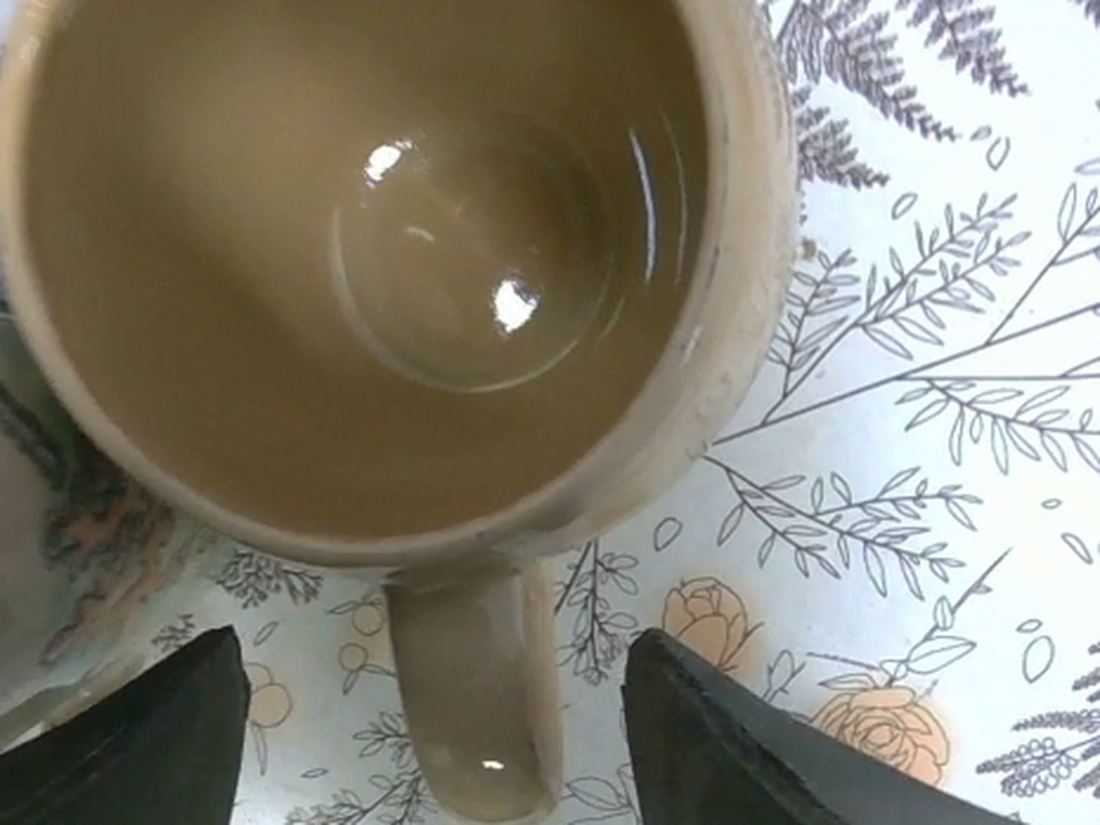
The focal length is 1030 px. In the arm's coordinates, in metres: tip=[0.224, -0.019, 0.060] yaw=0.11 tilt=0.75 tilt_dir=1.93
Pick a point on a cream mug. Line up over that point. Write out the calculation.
Cream mug: pixel (396, 173)
Spot straight below the gripper: (432, 652)
Offset right in the image ≈ -0.014 m
Offset up in the image ≈ 0.074 m
Image right, in the arm's axes = (cos(yaw), sin(yaw)) = (cos(0.11), sin(0.11)) = (0.994, 0.110)
Image up, in the arm's axes = (-sin(yaw), cos(yaw)) = (-0.110, 0.994)
Move = offset right × image right + offset up × image up = -0.014 × (0.994, 0.110) + 0.074 × (-0.110, 0.994) = (-0.022, 0.072) m
Goal = tip + move = (0.224, -0.019) + (-0.022, 0.072) = (0.202, 0.053) m
Length of the move = √((-0.022)² + 0.072²) = 0.075 m
Lined up to begin with (within 0.02 m)? 0.075 ≥ 0.02, so no
